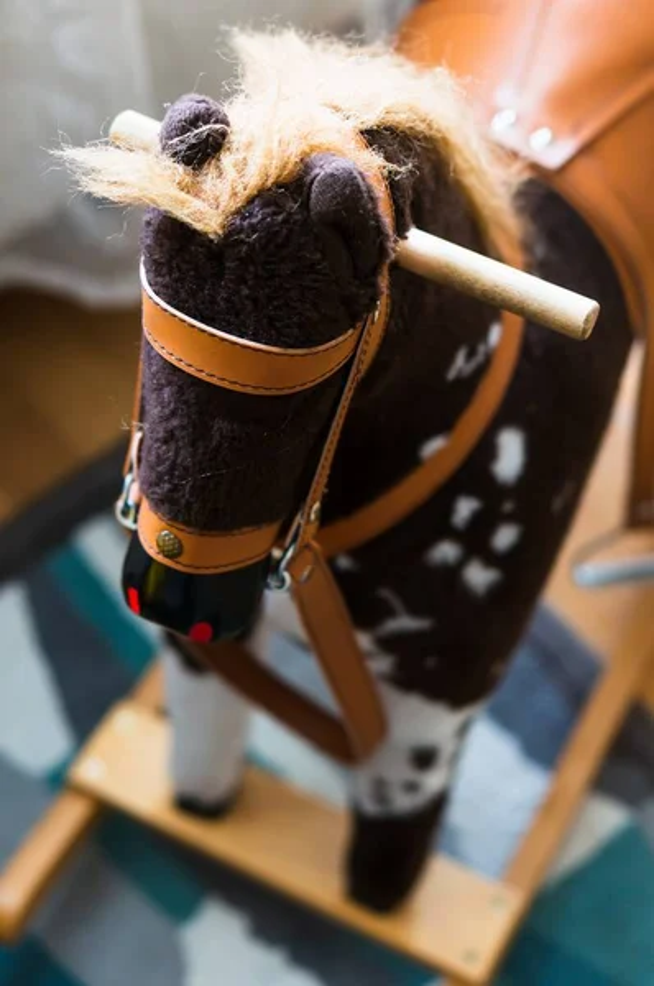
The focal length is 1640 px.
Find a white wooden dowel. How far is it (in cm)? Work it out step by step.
Location: (444, 262)
Endpoints: (112, 124), (592, 324)
Apparent size = √((592 − 112)² + (324 − 124)²) = 520 px
Physical size ≈ 25.0 cm
Distance = focal length × physical size ÷ apparent size = 1640 × 25.0 ÷ 520 = 78.8 cm
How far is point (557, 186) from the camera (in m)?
1.046
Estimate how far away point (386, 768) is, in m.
1.125
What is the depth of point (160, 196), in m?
0.769
